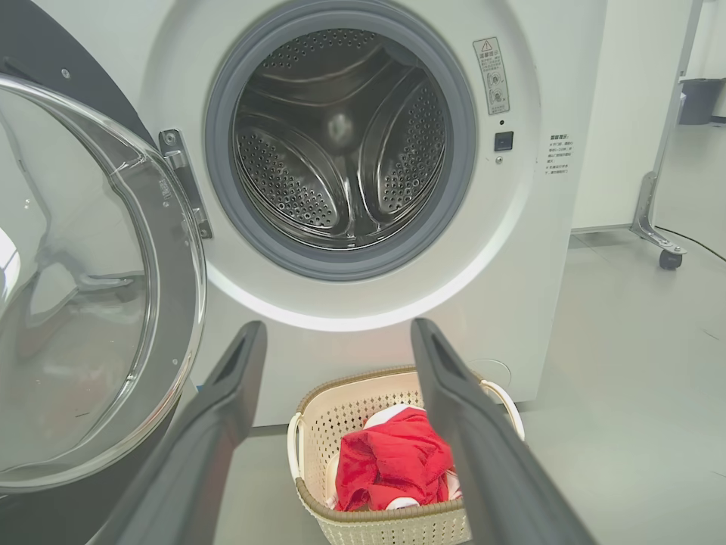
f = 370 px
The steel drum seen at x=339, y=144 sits 745 mm from the camera.
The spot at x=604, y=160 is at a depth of 1101 mm.
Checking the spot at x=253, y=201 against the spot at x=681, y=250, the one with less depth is the spot at x=253, y=201.
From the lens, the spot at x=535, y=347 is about 600 mm away.
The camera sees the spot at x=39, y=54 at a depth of 248 mm.
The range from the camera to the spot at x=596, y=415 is 683 mm.
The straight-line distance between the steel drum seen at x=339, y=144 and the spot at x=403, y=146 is 131 mm.
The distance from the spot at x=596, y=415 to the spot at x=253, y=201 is 696 mm.
